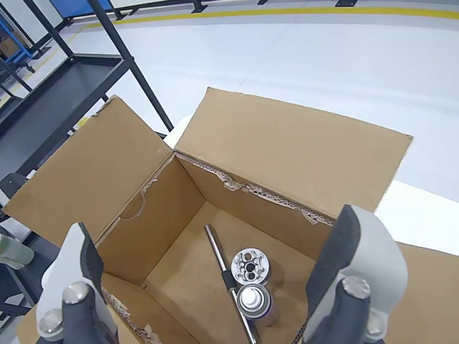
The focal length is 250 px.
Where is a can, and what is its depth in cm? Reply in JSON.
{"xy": [257, 306], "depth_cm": 32.5}
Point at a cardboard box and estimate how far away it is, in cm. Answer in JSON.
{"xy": [271, 172], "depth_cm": 32.4}
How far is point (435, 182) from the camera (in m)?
0.983
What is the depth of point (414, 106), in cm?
120.5
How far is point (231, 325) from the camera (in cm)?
39.4
